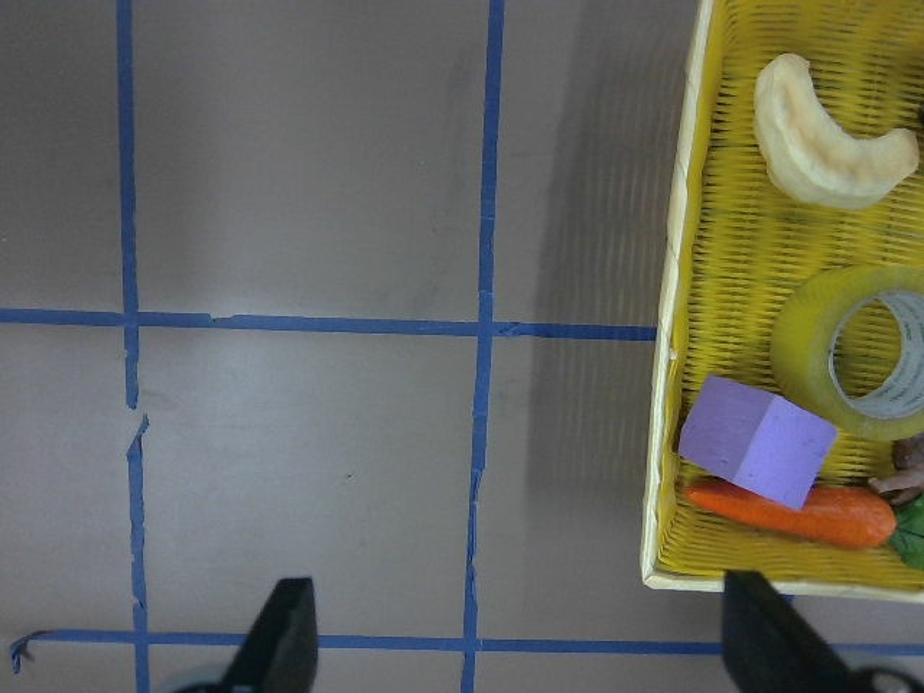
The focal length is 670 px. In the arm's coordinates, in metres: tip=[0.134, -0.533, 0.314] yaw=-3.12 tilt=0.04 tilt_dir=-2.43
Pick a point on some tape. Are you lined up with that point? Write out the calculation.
Tape: pixel (816, 314)
Spot straight below the gripper: (472, 393)
Offset right in the picture ≈ 0.222 m
Offset up in the picture ≈ 0.053 m
Picture right, in the arm's axes = (cos(yaw), sin(yaw)) = (cos(-3.12), sin(-3.12)) = (-1.000, -0.022)
Picture up, in the arm's axes = (-sin(yaw), cos(yaw)) = (0.022, -1.000)
Move = offset right × picture right + offset up × picture up = 0.222 × (-1.000, -0.022) + 0.053 × (0.022, -1.000) = (-0.221, -0.058) m
New position = tip + move = (0.134, -0.533) + (-0.221, -0.058) = (-0.087, -0.591) m
Distance to move = √((-0.221)² + (-0.058)²) = 0.228 m
Lined up (within 0.02 m)? 0.228 ≥ 0.02, so no
